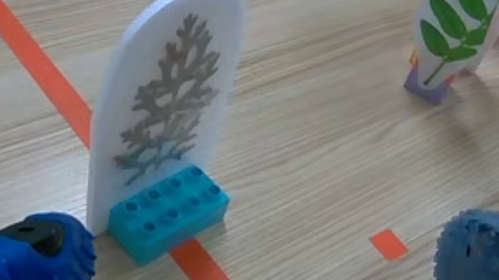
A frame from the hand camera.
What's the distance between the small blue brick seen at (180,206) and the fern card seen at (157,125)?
Around 5.6 centimeters.
